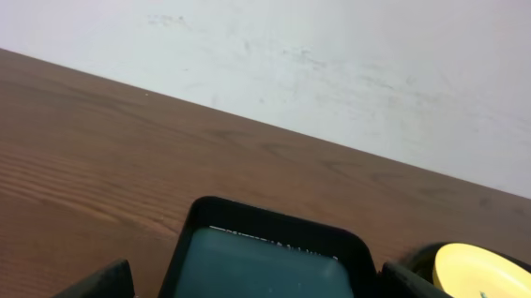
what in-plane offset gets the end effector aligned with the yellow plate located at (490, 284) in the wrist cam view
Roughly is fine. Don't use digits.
twenty-nine centimetres right and twenty-two centimetres down
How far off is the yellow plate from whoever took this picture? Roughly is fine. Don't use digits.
thirty-seven centimetres
